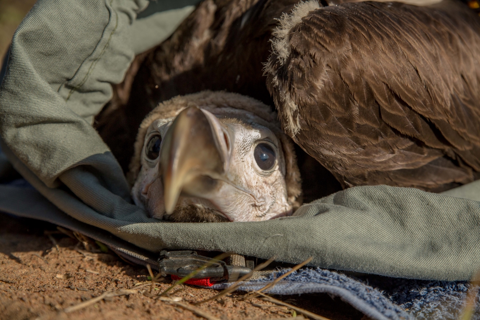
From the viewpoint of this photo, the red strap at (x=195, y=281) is 32.1 cm away.
